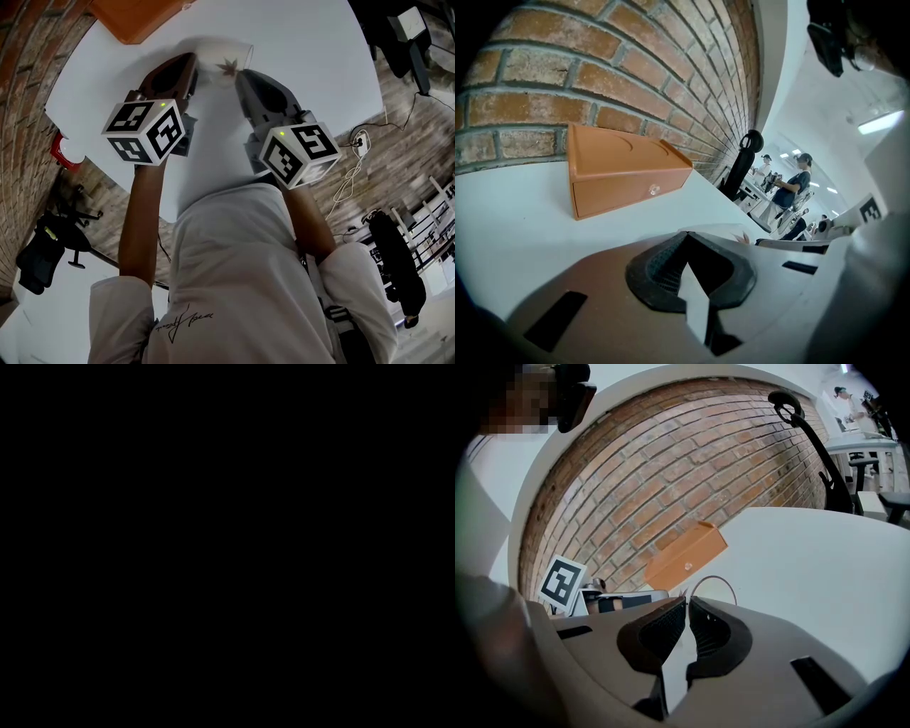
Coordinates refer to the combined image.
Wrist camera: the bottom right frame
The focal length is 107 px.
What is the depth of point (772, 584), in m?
0.134
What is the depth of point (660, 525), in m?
0.384
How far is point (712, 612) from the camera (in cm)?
7.1
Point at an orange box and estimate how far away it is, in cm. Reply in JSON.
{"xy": [687, 556], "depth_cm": 27.6}
